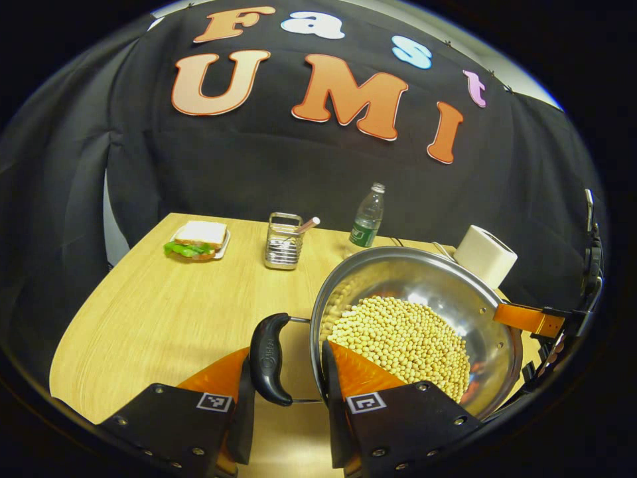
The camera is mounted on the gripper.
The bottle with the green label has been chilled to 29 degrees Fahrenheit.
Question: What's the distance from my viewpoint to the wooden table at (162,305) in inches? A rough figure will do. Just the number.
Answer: 11

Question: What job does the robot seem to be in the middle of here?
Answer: Handling a pan of beans

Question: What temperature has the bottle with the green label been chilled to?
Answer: The bottle has been chilled to 29 degrees Fahrenheit.

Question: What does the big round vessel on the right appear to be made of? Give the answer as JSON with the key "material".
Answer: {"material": "metal"}

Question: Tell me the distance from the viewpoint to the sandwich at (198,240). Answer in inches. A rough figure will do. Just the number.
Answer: 15

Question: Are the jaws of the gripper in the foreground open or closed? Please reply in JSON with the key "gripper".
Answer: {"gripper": "open"}

